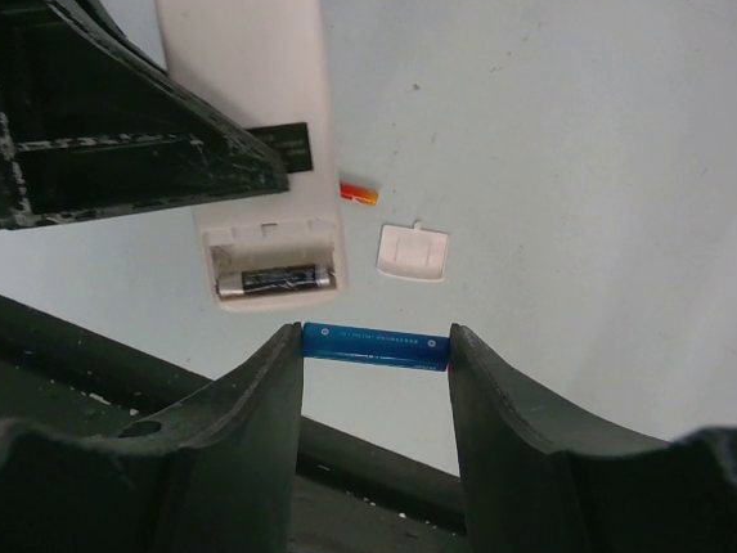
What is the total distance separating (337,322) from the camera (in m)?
0.365

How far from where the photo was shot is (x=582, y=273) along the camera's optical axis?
1.222ft

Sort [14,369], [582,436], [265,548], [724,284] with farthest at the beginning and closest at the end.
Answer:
[724,284]
[14,369]
[265,548]
[582,436]

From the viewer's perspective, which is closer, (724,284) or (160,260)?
(160,260)

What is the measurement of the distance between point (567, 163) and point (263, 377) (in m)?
0.327

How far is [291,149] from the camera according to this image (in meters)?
0.178

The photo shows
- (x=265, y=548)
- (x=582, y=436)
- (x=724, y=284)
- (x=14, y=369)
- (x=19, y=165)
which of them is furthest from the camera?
(x=724, y=284)

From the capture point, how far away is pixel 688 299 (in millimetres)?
380

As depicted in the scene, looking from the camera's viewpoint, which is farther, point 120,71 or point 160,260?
point 160,260

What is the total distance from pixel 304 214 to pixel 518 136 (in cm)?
23.1

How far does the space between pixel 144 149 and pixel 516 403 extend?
14.3 centimetres

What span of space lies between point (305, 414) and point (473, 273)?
0.531ft

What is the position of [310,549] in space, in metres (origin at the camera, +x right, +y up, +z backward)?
(-0.044, -0.207, -0.379)

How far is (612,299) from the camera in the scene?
1.235 feet

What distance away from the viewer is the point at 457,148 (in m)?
0.357

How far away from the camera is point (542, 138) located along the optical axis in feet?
1.181

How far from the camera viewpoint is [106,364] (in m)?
0.361

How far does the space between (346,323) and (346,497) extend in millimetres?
133

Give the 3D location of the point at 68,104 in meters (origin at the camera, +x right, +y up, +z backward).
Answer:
(-0.095, 0.054, -0.161)

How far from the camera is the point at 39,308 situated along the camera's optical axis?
0.350 m

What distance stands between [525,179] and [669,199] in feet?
0.375

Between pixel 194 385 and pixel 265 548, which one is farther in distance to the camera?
pixel 194 385

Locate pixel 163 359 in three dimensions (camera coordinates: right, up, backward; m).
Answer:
(-0.145, -0.059, -0.360)
